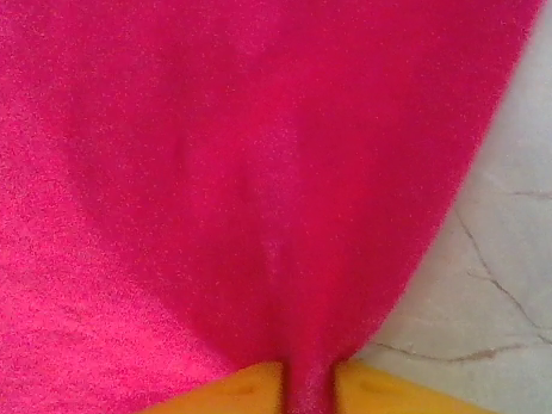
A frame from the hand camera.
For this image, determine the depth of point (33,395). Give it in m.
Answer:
0.114 metres
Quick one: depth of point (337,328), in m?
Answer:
0.083 metres
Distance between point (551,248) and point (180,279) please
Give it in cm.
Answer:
6.4 centimetres
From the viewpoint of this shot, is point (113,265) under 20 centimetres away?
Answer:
yes
